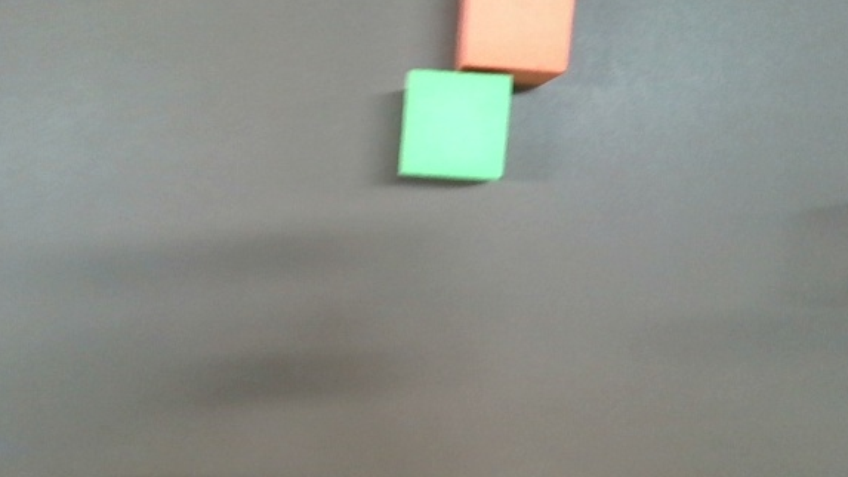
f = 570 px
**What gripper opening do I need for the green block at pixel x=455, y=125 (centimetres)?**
6.4 cm

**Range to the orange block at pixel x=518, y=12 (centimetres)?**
32.7 cm

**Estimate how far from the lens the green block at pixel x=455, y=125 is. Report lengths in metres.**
0.345 m

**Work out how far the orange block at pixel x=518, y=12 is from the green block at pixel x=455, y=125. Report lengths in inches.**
2.8 in

